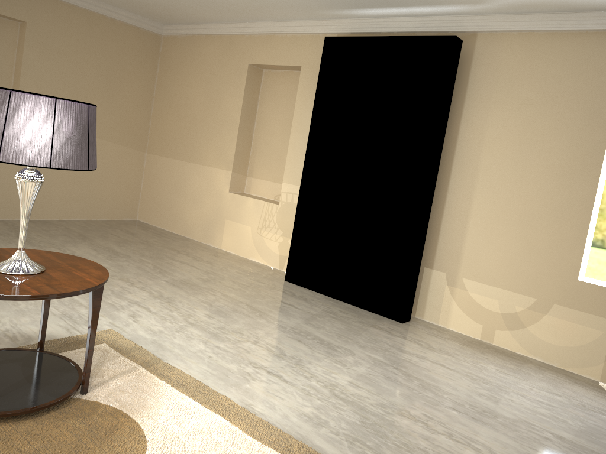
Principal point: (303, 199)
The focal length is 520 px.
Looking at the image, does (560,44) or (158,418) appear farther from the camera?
(560,44)

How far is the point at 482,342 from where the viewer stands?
3.79m

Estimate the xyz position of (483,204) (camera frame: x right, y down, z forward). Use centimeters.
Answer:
(133, 4, 386)

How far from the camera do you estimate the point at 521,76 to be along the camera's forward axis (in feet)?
12.2

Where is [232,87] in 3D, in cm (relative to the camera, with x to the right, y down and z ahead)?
(-73, -116, 548)

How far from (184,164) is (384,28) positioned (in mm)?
2750

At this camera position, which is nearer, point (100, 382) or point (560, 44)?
point (100, 382)

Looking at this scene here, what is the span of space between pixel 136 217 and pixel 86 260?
421cm

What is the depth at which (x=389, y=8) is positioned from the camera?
13.5 ft

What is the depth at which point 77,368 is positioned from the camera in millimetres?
2268

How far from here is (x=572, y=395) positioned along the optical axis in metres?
3.07

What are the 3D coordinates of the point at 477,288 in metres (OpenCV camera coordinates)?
(1.29, 0.66, 3.86)

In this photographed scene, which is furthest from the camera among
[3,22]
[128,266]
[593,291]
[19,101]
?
[3,22]

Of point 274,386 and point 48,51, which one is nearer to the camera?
point 274,386

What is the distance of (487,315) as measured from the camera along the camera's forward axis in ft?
12.5

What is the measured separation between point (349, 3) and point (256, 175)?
209 cm

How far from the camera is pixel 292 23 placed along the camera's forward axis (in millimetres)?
4961

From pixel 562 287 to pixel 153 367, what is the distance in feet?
8.75

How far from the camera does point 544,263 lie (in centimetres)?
359

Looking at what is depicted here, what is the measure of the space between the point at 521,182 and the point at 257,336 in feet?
6.95

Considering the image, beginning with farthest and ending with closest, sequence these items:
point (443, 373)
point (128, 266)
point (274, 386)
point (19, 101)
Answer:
point (128, 266)
point (443, 373)
point (274, 386)
point (19, 101)

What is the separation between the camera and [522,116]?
371cm

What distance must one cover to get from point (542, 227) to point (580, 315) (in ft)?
2.03
